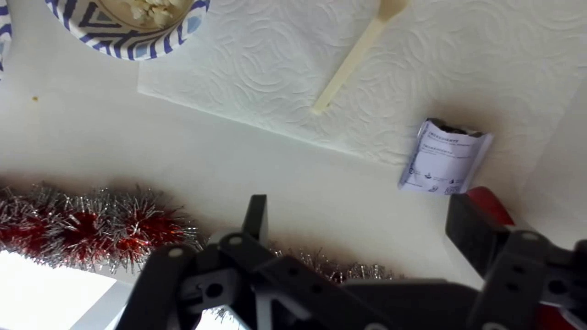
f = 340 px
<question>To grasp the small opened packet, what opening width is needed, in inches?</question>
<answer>Something like 2.3 in.</answer>
